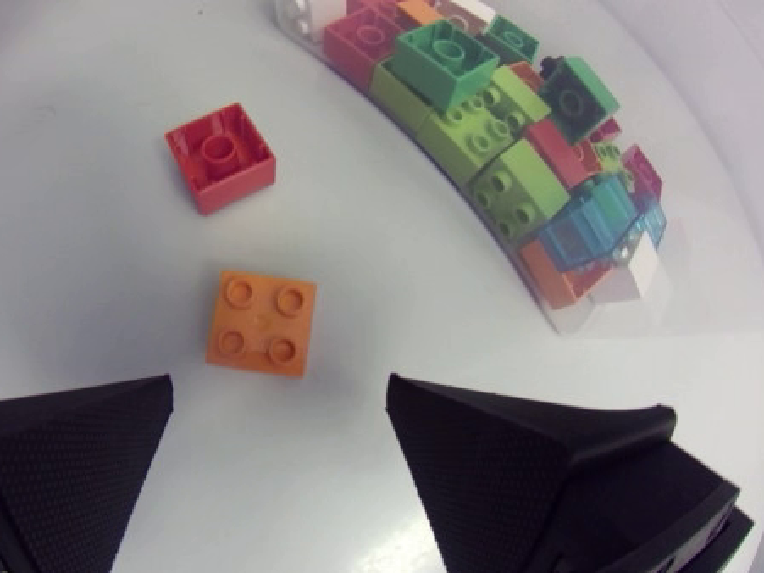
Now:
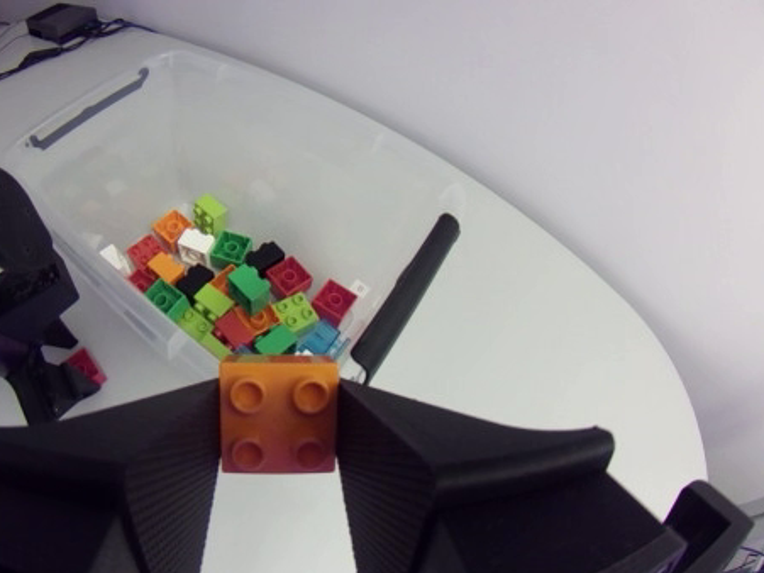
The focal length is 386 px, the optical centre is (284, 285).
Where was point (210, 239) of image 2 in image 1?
[489, 11]
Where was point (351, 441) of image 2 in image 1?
on the gripper
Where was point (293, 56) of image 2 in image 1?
out of view
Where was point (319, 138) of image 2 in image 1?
out of view
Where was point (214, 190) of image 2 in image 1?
out of view
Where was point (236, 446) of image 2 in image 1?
on the gripper
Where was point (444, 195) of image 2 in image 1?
out of view
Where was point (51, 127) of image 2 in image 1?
out of view
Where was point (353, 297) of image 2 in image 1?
[660, 180]
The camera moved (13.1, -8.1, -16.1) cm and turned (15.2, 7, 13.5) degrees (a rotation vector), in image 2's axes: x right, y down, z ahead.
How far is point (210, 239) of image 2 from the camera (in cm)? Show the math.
Same point in image 1: (489, 11)
Lens distortion: too large to triangulate
Depth ~ 35.9 cm
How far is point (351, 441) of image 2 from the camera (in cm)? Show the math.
Same point in image 1: it moves with the camera, so can't triangulate
Depth ~ 7.9 cm
